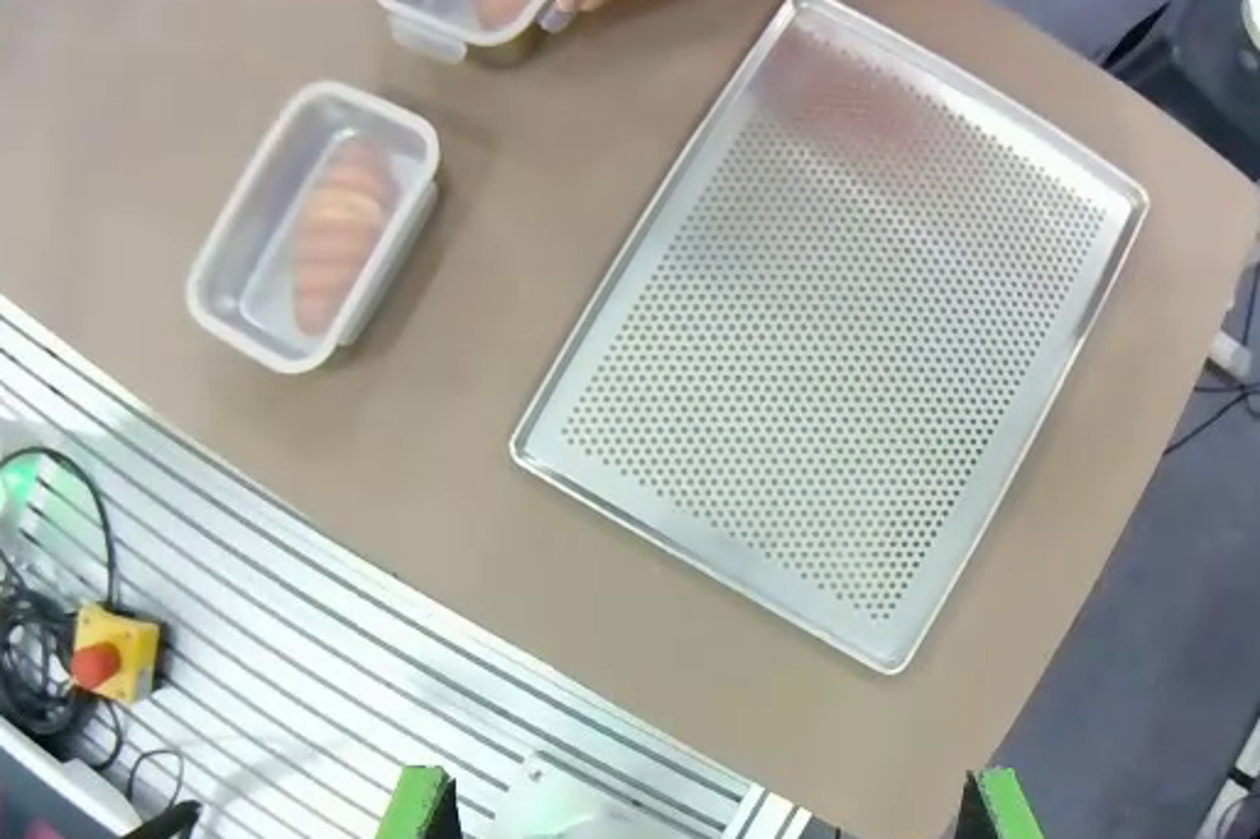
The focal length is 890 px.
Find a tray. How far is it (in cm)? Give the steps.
Location: (832, 327)
Opposite edges: (643, 211), (1035, 438)
Span in the image = √((1035 − 643)² + (438 − 211)²) = 453 px
Physical span ≈ 31.2 cm
Depth = focal length × physical span ÷ span in the image = 890 × 31.2 ÷ 453 = 61.3 cm
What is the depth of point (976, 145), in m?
0.582
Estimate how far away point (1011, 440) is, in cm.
58.9
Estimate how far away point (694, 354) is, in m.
0.587
